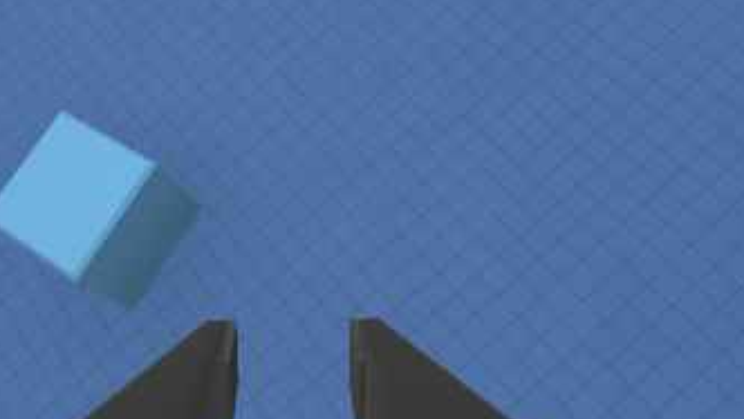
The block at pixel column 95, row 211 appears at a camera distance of 23.5 cm.
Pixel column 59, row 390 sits 13.8 cm from the gripper's fingertips.
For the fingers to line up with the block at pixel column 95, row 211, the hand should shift 6.1 cm to the left.
